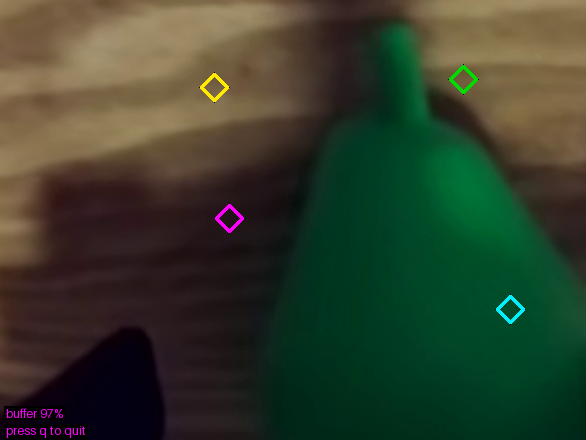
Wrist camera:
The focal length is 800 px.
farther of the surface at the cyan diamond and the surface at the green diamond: the surface at the green diamond
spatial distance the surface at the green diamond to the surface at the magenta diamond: 54 mm
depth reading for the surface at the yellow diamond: 152 mm
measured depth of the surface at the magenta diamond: 159 mm
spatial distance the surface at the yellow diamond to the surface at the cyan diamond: 72 mm
